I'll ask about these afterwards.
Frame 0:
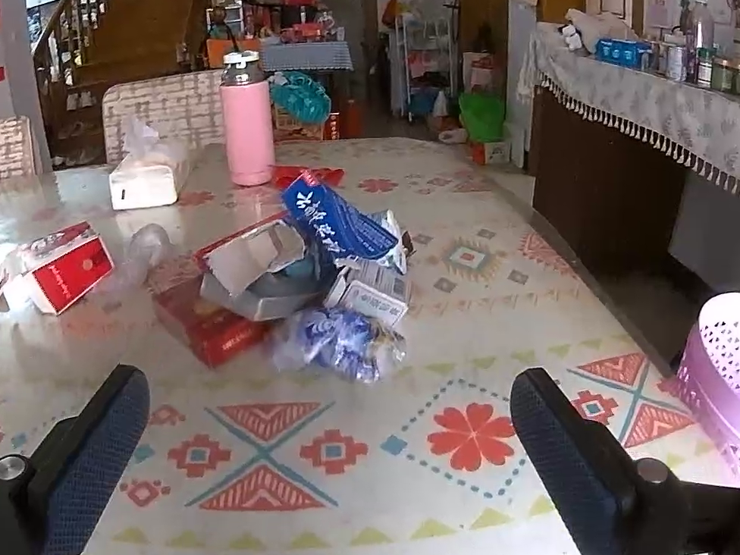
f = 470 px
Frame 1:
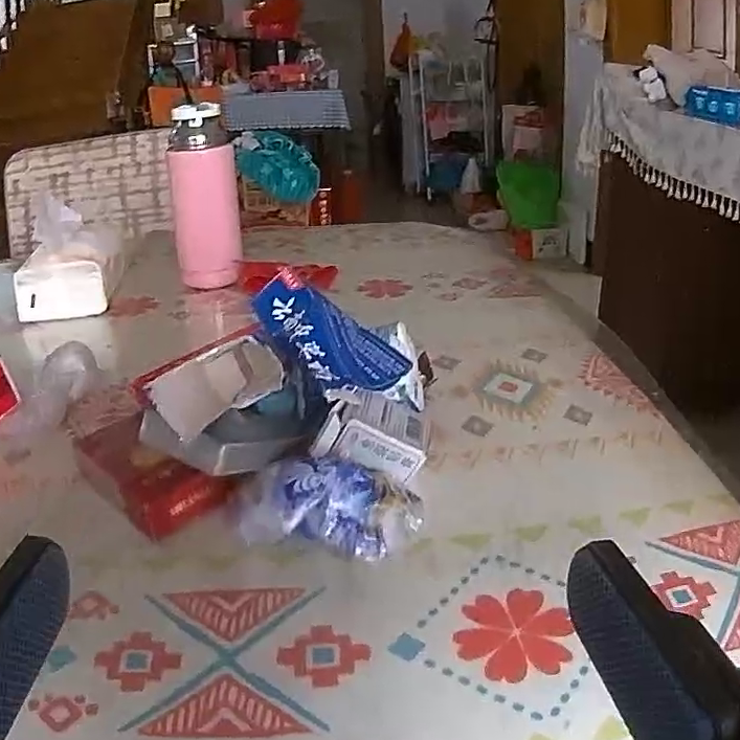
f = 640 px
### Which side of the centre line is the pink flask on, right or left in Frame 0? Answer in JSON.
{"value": "left"}

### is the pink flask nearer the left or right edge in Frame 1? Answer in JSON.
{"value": "left"}

